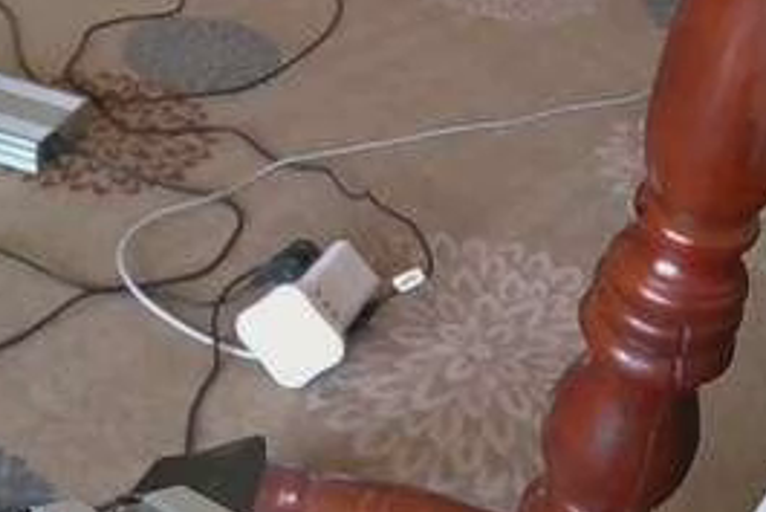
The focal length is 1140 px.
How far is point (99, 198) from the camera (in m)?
1.461
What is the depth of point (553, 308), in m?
1.449
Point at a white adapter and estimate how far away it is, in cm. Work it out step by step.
Pixel: (293, 328)
Endpoints: (291, 285), (343, 355)
Apparent size = √((343 - 291)² + (355 - 285)²) = 87 px
Actual size ≈ 9.3 cm
Distance from the camera = focal length × actual size / apparent size = 1140 × 9.3 / 87 = 121.9 cm
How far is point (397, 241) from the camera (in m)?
1.506
